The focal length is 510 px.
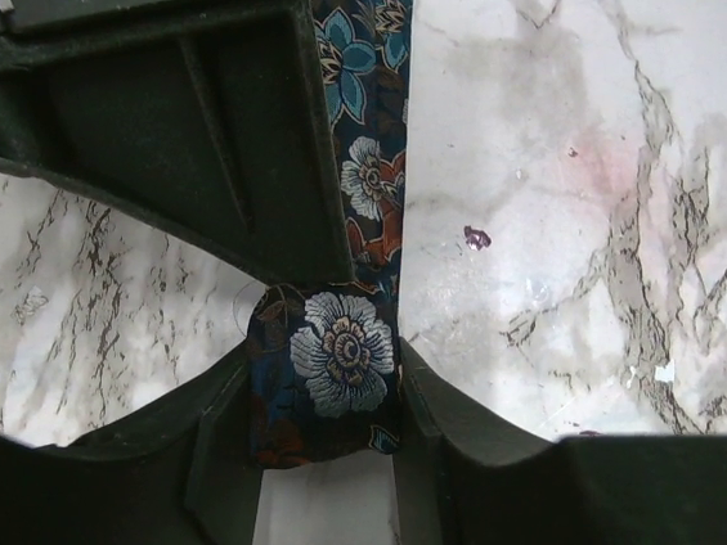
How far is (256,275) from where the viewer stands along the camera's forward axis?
13.0 centimetres

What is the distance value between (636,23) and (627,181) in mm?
67

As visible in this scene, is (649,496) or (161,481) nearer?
(649,496)

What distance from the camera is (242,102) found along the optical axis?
3.98 inches

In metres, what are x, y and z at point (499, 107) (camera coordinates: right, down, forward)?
(0.049, -0.059, 0.183)

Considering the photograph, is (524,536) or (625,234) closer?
(524,536)

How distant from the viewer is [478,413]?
8.6 cm

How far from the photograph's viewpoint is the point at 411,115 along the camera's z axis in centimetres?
17.8

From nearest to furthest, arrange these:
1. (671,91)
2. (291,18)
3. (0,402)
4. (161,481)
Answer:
(161,481) → (291,18) → (0,402) → (671,91)

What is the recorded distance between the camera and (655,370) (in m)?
0.167

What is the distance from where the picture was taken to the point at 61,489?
0.146ft

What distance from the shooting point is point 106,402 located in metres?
0.144

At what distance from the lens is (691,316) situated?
173 mm

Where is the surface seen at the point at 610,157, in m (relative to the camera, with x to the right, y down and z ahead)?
(0.089, -0.041, 0.184)

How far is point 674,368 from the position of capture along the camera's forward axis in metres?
0.168

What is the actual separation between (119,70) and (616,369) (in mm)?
163

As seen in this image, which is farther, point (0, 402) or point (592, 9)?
point (592, 9)

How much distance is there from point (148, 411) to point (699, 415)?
0.555 ft

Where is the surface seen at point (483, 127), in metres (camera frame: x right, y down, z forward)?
(0.042, -0.051, 0.180)

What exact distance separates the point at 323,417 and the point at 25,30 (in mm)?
88

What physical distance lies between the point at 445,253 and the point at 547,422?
0.062 metres

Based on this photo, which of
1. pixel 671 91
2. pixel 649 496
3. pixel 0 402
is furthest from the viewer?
pixel 671 91

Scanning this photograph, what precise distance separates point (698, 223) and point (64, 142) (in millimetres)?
197
